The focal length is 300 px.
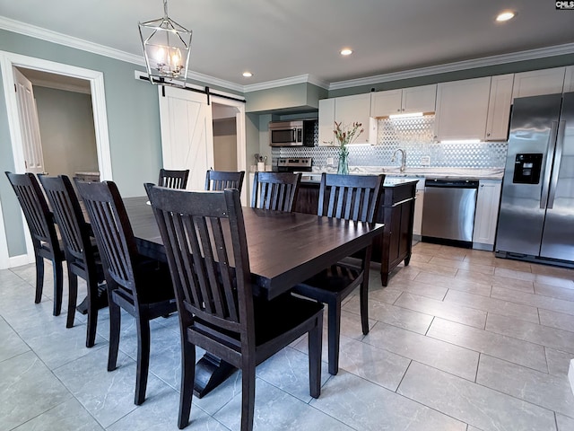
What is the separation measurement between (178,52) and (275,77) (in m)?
3.10

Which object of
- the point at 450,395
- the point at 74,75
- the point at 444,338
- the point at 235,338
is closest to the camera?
the point at 235,338

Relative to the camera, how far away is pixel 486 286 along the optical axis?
2.77 m

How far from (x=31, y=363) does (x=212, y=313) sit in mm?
1412

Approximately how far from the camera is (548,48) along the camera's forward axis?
11.9ft

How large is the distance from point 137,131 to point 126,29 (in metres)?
1.30

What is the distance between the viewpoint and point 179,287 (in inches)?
46.6

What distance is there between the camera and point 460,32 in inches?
125

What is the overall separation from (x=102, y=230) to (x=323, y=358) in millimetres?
1383

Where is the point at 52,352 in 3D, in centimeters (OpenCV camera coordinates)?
(-143, 83, 181)

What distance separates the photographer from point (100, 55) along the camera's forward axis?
3.63m

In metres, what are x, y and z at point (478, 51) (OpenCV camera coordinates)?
(2.43, -2.07, 3.76)

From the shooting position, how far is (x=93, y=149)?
19.3 ft

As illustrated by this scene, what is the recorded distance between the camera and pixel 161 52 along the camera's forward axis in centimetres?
204

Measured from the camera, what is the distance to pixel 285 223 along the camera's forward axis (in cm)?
182

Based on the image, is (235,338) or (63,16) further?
(63,16)

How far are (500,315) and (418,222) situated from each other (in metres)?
2.15

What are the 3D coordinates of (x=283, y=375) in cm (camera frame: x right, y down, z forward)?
(-2, 88, 163)

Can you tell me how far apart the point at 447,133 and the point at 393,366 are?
11.9 ft

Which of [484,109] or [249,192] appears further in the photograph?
[249,192]

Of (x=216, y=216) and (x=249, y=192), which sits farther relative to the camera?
(x=249, y=192)

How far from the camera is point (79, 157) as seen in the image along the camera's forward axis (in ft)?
18.7

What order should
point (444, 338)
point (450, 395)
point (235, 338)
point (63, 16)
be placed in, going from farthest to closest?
point (63, 16)
point (444, 338)
point (450, 395)
point (235, 338)
